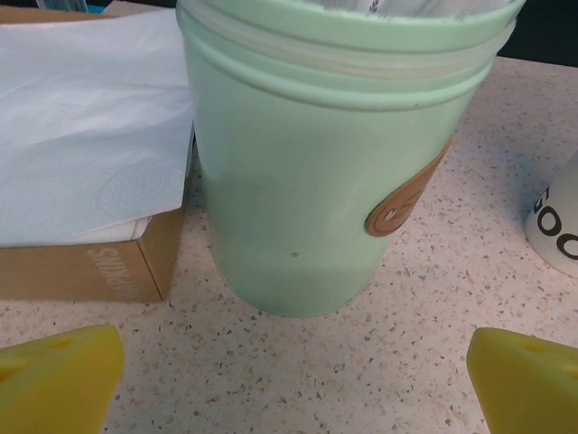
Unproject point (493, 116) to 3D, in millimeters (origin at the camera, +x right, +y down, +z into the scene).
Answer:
(198, -97, 337)

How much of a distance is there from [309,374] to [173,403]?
2.58 inches

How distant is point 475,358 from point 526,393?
1.8cm

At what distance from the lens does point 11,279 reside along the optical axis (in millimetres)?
163

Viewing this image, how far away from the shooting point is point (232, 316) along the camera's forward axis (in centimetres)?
19.1

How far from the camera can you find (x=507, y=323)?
20.3cm

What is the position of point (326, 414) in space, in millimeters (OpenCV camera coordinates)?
(18, 93, 165)

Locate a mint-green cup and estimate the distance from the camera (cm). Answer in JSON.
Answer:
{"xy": [316, 172], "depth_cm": 10.9}

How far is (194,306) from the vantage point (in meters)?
0.19

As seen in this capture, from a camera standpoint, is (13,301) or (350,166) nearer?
(350,166)

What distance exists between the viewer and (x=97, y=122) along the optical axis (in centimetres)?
20.1

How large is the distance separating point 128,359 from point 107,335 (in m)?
0.10

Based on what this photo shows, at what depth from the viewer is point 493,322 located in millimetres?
203

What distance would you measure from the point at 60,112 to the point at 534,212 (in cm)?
31.0

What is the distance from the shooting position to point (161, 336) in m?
0.18

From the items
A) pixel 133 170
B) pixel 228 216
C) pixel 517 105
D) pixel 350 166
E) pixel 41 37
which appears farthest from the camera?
pixel 517 105

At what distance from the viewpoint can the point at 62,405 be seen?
0.235 feet

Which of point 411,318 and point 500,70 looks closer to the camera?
point 411,318
